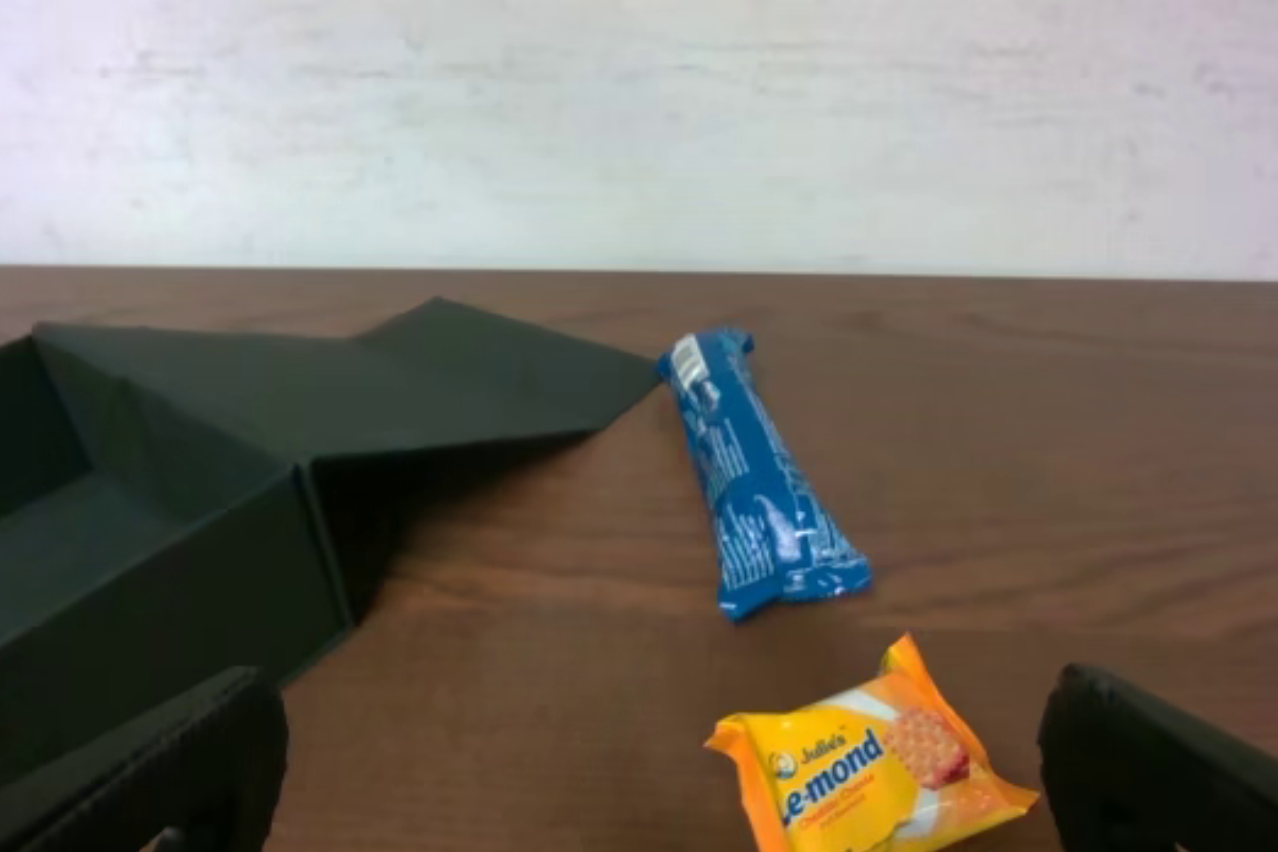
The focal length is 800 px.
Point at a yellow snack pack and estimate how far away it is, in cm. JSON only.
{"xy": [872, 784], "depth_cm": 23.1}
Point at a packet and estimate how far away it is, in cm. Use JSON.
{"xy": [787, 554], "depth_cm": 30.0}
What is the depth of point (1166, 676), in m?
0.284
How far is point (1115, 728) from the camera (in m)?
0.080
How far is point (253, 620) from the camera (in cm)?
26.4
